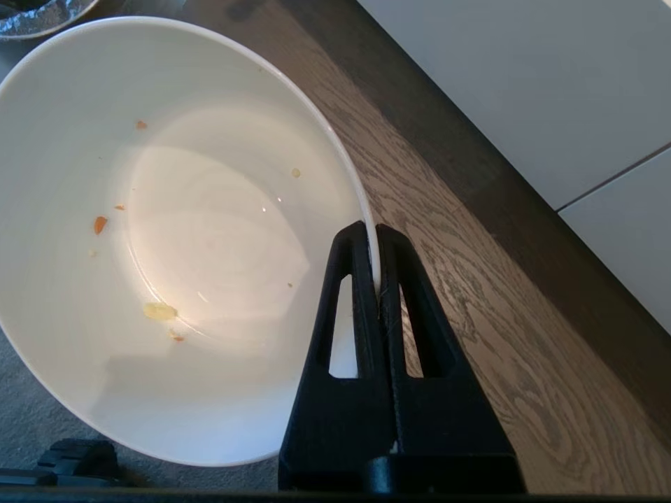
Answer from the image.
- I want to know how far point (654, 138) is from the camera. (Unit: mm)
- 401 millimetres
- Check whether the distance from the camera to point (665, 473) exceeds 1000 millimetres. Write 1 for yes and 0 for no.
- 0
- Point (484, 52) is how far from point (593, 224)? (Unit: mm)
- 245 millimetres
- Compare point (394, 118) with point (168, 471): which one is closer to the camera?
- point (168, 471)
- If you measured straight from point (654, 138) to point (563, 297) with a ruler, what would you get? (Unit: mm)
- 337 millimetres
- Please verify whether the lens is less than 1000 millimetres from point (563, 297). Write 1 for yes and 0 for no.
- 1
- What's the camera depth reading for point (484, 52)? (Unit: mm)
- 515 millimetres
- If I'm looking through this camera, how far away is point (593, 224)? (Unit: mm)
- 550 millimetres
